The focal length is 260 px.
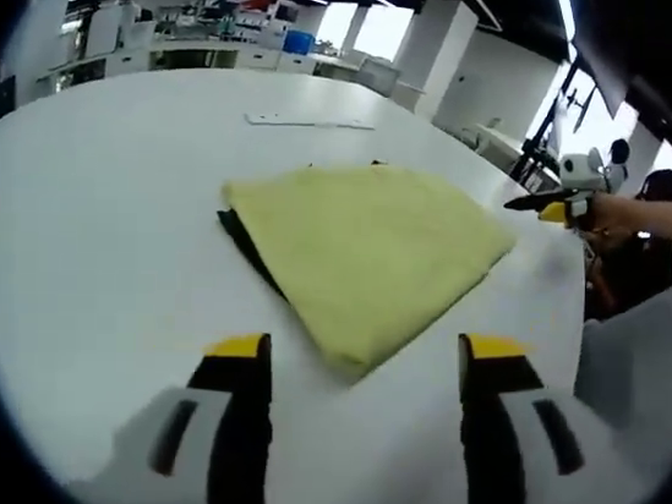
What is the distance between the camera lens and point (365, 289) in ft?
0.648

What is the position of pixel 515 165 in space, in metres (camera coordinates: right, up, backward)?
(0.734, 0.342, -0.825)

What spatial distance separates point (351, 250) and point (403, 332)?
84 millimetres

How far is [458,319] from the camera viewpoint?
20.4cm

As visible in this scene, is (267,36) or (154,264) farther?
(267,36)

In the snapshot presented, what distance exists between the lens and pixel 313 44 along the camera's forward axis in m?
2.133

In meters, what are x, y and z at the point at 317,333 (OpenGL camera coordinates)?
(-0.012, -0.052, -0.161)

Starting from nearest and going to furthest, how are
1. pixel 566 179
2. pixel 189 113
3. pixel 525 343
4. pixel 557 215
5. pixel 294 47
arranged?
pixel 525 343 < pixel 557 215 < pixel 566 179 < pixel 189 113 < pixel 294 47

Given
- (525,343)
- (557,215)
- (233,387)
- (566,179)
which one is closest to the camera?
(233,387)

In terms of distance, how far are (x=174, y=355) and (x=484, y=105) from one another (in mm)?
5349

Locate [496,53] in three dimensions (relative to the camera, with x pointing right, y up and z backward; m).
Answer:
(2.971, 3.737, -3.062)

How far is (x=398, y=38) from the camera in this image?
390.4 centimetres

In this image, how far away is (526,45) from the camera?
2525mm

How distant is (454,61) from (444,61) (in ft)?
0.949

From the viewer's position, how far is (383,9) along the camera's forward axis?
3.843 m

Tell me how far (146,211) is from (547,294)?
48.9cm

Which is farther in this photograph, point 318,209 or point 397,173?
point 397,173

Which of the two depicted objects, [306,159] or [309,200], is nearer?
[309,200]

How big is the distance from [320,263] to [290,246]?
0.027m

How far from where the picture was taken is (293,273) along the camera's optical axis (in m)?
0.187

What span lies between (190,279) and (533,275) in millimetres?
408

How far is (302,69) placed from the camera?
6.587 ft

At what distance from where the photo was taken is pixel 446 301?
0.212 metres
